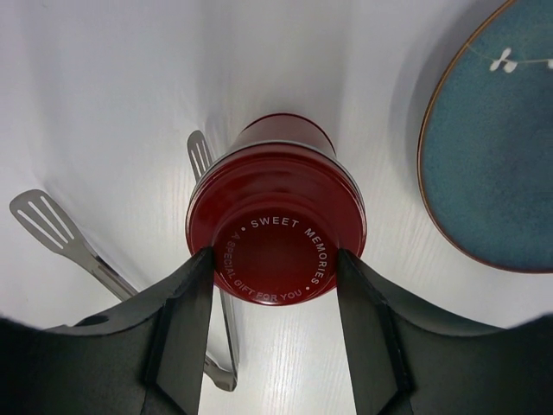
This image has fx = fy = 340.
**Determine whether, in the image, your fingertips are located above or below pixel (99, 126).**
below

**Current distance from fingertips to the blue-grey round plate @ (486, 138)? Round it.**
20 cm

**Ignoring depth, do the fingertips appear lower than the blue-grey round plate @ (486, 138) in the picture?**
yes

